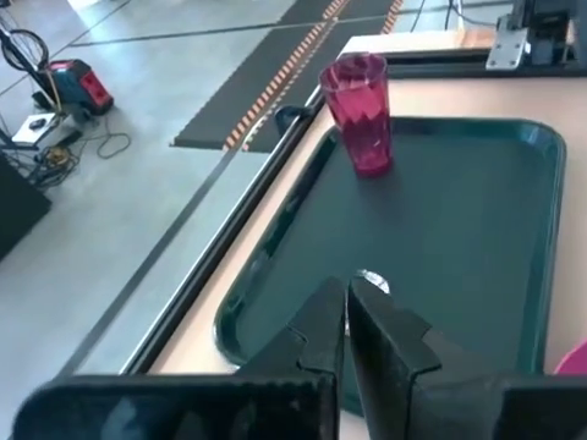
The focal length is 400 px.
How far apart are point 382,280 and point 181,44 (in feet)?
11.98

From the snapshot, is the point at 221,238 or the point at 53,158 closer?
the point at 221,238

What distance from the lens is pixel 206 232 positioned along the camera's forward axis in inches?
75.18

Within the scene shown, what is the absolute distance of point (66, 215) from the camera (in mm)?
2419

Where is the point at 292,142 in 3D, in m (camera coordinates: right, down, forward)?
(0.000, -0.137, 0.702)

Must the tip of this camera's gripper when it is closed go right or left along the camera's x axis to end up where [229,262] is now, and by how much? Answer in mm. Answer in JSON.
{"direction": "left", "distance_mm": 106}

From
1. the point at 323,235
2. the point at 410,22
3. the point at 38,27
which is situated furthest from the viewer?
the point at 38,27

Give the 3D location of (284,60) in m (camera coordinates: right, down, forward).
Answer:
(-0.061, -1.098, 2.737)

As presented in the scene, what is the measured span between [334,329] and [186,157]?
243.8cm

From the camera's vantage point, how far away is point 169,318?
523mm

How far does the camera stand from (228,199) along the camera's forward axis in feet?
6.59

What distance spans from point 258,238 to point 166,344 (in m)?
0.19

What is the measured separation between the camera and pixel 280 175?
66.7 cm

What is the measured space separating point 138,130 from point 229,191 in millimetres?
1161

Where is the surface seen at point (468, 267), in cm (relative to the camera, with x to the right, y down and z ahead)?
(20.3, 5.5, 44.8)

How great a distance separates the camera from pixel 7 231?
237.8 cm

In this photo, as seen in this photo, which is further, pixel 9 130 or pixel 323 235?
pixel 9 130

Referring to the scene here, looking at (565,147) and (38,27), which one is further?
(38,27)

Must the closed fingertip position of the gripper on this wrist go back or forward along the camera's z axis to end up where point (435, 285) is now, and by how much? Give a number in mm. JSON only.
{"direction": "forward", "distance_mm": 338}

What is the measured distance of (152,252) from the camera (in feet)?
6.44

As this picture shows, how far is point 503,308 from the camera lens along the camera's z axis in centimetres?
40.6

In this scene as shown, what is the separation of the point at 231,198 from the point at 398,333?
6.440 feet

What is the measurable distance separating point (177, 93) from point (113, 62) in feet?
4.27

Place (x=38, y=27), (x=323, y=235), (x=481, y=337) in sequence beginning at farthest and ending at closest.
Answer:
(x=38, y=27), (x=323, y=235), (x=481, y=337)

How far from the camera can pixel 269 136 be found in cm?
222.1

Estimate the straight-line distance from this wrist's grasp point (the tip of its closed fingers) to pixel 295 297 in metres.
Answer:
0.40

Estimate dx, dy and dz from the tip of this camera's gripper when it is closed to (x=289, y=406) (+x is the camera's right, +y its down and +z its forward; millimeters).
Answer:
(-15, -4, -74)
